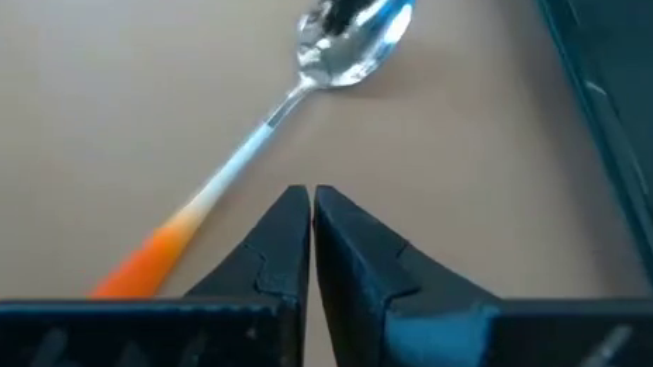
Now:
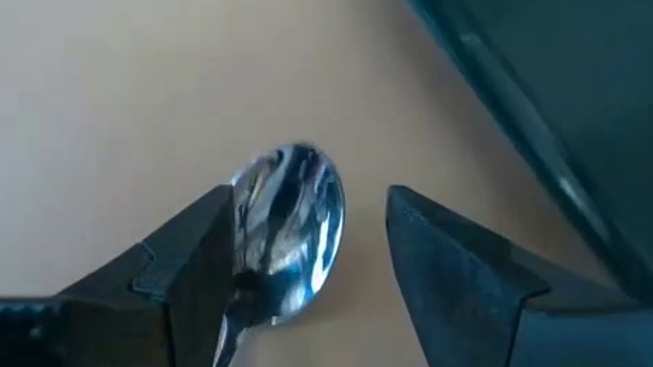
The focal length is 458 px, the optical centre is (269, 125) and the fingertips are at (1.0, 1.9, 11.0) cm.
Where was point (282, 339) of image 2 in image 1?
[338, 104]
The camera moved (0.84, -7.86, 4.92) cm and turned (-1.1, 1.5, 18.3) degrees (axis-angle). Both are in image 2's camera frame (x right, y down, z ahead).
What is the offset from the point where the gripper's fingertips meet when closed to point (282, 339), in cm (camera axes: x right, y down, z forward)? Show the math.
In image 1: (338, 104)
Lens distortion: small
Corrected for the turn = (338, 104) rotated by (1.1, -1.5, -18.3) degrees = (315, 77)
Parallax in y = 77 - 339 = -262 px
Pixels from centre = 77 - 125 = -48 px
Depth = (focal length * move down - pixels from centre * move ahead) / parallax = (458 * (-7.86) - (-48) * 4.92) / (-262) = (-3599.88 - (-236.16)) / (-262) = -3363.72 / (-262) = 12.8 cm
Right of the camera = (x - centre x) * depth / focal length = (282 - 269) * 12.8 / 458 = 0.4 cm
Down from the camera = (y - centre y) * depth / focal length = (339 - 125) * 12.8 / 458 = 6.0 cm
From the fingertips = (right, down, depth) - fingertips = (0.4, 6.0, 12.8) - (1.0, 1.9, 11.0) = (-0.6, 4.1, 1.8) cm
Would closing now pinch that exact spot? no
